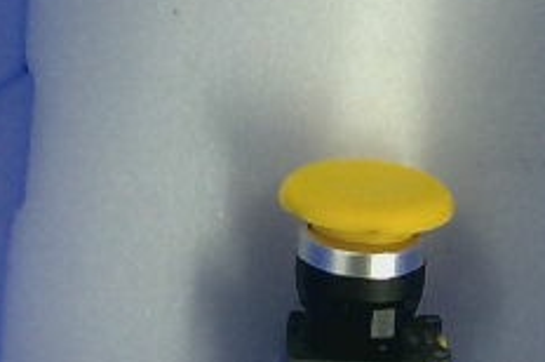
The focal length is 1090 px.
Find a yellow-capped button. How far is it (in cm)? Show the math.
Pixel: (362, 205)
Edges: (283, 205), (454, 205)
Size in pixels = 454 - 283 = 171 px
Physical size ≈ 3.9 cm
Depth = focal length · physical size / size in pixels = 1090 · 3.9 / 171 = 24.9 cm
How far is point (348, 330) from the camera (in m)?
0.242
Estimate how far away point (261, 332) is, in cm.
27.3
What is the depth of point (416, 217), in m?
0.239
